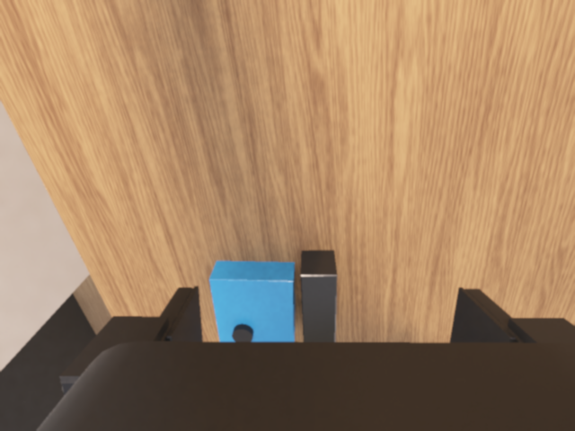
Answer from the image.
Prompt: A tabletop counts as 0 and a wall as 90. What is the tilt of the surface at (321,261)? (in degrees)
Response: ~90 degrees

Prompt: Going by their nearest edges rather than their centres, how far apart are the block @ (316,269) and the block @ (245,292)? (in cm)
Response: ~0.6 cm

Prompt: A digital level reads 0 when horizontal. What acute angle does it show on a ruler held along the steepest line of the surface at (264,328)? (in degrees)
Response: ~0 degrees

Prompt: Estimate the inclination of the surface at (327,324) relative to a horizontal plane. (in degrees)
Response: ~0 degrees

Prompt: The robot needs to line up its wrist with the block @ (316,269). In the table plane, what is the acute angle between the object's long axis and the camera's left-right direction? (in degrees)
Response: ~87 degrees

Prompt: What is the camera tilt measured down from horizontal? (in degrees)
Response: ~61 degrees

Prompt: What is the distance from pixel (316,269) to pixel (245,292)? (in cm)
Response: ~6.5 cm

